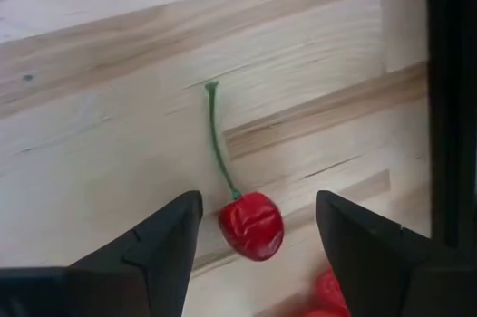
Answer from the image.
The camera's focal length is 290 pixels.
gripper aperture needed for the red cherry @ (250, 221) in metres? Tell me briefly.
Something like 0.021 meters.
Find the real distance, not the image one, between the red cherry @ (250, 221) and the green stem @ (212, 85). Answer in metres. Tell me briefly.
My estimate is 0.049 meters.
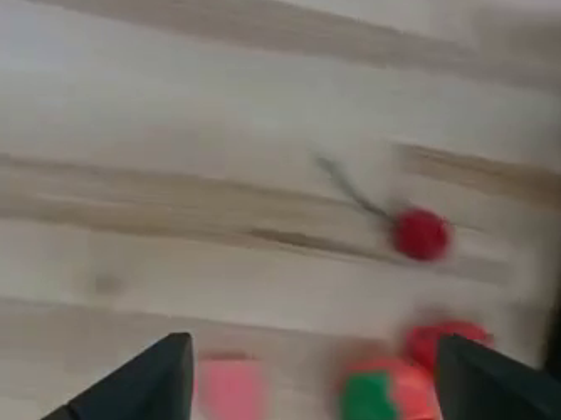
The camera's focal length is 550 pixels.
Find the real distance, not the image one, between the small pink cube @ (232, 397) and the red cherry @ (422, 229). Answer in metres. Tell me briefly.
My estimate is 0.110 meters.
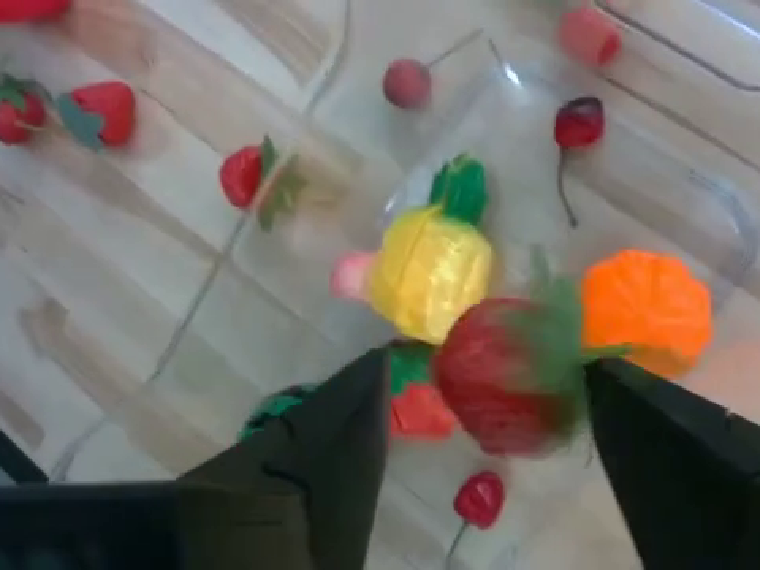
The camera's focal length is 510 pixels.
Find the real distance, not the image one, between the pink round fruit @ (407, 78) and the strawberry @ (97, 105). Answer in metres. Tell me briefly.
My estimate is 0.173 meters.
